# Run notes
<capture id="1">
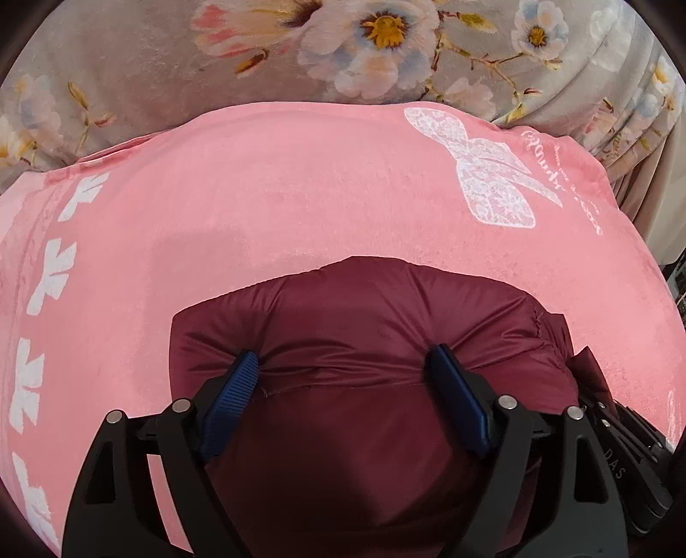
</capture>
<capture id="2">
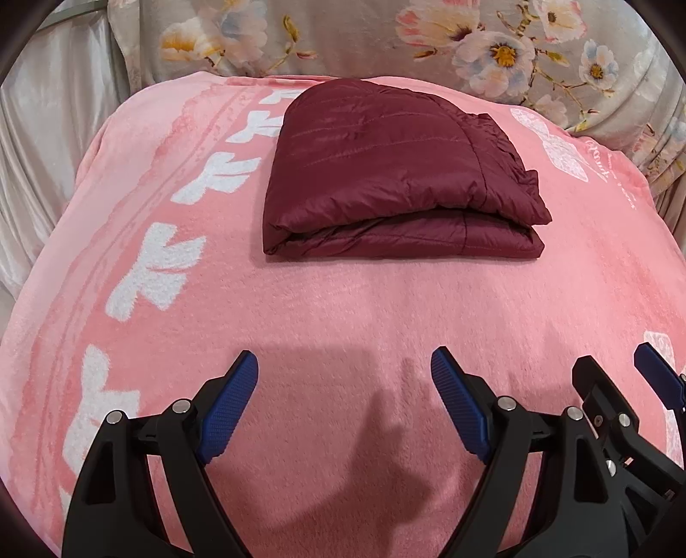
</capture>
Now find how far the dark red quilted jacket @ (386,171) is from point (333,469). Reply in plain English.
Point (333,469) and the dark red quilted jacket @ (386,171) sit about 18.4 cm from each other.

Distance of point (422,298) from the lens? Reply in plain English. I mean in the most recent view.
Looking through the camera, point (422,298) is about 17.7 cm away.

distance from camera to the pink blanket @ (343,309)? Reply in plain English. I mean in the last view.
The camera is separated from the pink blanket @ (343,309) by 17.3 cm.

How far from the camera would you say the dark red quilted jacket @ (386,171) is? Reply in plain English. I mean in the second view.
The range from the camera to the dark red quilted jacket @ (386,171) is 16.6 cm.

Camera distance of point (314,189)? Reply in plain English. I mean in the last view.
Point (314,189) sits 17.1 cm from the camera.

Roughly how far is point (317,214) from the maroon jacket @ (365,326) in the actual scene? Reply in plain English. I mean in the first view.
Point (317,214) and the maroon jacket @ (365,326) are 14.4 cm apart.

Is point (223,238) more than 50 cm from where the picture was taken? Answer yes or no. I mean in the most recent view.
no

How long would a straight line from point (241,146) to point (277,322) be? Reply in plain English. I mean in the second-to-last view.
As the crow flies, point (241,146) to point (277,322) is 24.8 cm.

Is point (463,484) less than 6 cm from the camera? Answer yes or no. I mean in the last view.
no

